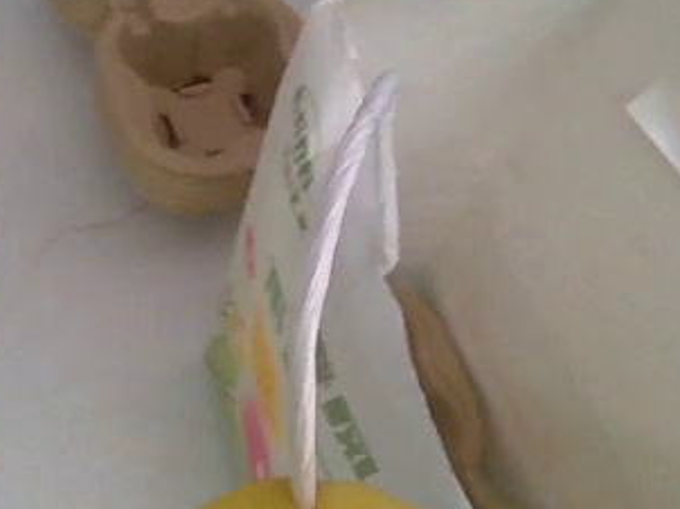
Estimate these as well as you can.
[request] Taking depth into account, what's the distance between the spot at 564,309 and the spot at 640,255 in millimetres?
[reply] 42 millimeters
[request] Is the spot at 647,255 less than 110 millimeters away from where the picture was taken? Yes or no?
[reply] no
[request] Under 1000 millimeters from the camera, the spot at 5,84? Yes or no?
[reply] yes
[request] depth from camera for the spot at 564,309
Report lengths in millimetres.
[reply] 302 millimeters
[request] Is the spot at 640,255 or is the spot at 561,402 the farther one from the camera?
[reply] the spot at 561,402
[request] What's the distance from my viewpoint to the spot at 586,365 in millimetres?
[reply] 297 millimeters
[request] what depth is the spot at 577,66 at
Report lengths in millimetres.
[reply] 266 millimeters
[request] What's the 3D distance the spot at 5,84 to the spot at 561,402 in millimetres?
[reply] 333 millimeters
